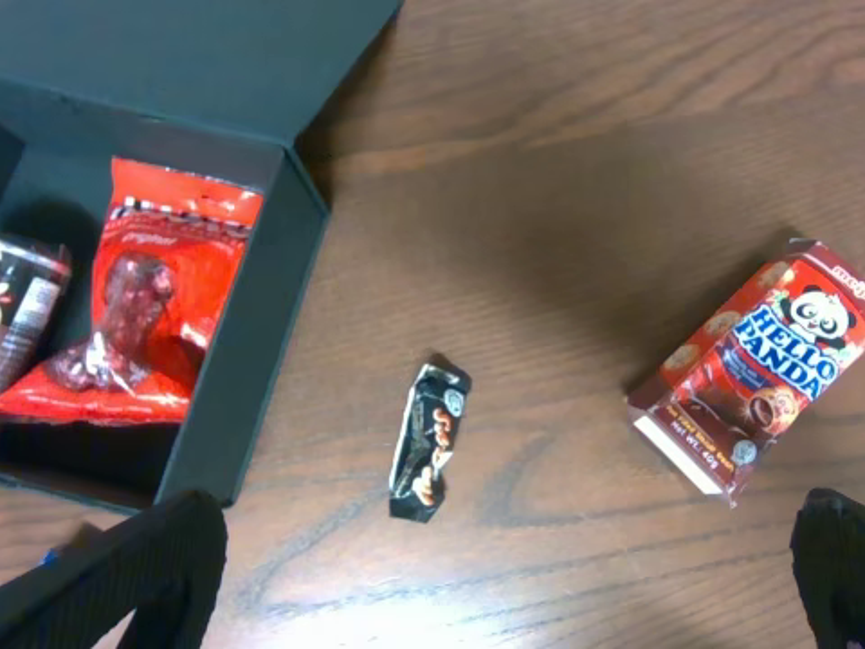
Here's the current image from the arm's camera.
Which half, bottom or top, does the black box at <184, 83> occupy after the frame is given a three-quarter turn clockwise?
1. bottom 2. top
1
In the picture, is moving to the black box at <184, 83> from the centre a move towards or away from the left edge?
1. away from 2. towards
2
